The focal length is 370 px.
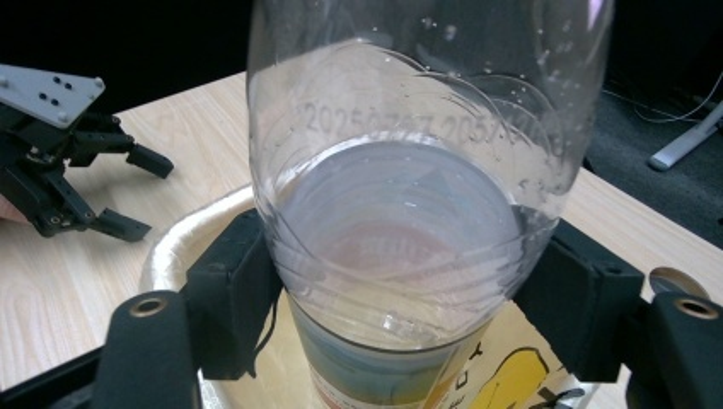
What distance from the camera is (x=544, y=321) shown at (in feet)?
0.278

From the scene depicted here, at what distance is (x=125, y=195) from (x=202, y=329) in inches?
14.37

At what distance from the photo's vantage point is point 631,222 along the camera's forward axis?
0.377 m

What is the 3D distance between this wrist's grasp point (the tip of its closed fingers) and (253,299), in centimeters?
4.9

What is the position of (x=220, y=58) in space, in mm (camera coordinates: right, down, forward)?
(-267, -278, 704)

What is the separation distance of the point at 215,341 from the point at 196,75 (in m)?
0.741

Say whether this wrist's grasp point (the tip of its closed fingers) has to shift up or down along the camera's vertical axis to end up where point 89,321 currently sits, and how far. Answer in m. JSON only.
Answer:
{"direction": "down", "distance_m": 0.084}

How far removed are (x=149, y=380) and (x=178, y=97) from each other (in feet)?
1.645

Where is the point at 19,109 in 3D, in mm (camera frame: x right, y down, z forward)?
(-229, -63, 248)

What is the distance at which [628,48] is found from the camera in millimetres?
1559

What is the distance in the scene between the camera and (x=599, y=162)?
1.370m

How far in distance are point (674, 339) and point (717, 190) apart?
5.698ft

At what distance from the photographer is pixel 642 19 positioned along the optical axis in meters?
1.474

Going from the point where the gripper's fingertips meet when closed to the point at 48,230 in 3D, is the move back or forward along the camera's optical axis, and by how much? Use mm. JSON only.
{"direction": "forward", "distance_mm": 162}

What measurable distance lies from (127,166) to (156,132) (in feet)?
0.190

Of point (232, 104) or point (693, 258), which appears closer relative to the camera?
point (693, 258)

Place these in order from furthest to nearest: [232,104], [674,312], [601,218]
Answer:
[232,104] > [601,218] > [674,312]

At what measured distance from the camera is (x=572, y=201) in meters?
0.391

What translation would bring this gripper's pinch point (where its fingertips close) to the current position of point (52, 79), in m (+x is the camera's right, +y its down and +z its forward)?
(-0.232, -0.097, 0.153)

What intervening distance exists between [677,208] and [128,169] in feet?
5.116

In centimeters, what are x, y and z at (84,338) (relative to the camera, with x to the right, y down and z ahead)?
(-20.8, 10.1, 27.6)

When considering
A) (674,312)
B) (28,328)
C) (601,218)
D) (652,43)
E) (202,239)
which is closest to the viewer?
(674,312)

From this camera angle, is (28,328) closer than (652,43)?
Yes

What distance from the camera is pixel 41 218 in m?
0.271

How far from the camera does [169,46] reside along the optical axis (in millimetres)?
639

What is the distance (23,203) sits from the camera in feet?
0.885

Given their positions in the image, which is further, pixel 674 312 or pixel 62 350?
pixel 62 350
